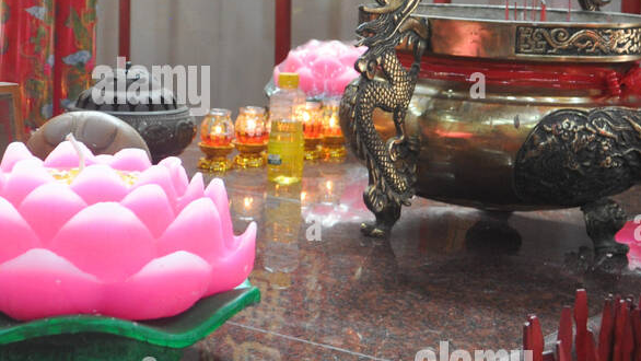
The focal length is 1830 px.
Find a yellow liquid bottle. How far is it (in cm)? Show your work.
Position in the image: (287, 134)
Opposite edges: (283, 185), (288, 73)
Size in pixels = √((288 - 283)² + (185 - 73)²) = 112 px
True size ≈ 10.3 cm
Distance = focal length · true size / size in pixels = 1830 · 10.3 / 112 = 168.3 cm
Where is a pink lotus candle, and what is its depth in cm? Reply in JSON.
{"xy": [81, 236], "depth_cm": 106.9}
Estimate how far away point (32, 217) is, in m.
1.08
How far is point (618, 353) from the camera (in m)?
1.06
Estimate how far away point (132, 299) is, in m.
1.07
